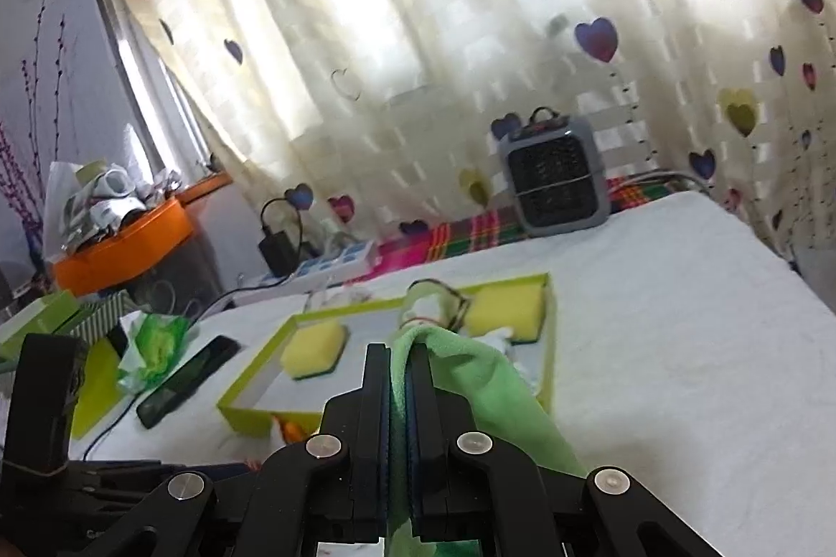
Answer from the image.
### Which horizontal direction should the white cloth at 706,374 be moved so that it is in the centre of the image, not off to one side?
left

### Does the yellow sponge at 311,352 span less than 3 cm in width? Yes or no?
no

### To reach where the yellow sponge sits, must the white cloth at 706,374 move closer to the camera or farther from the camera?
farther

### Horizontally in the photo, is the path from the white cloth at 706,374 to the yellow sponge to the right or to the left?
left

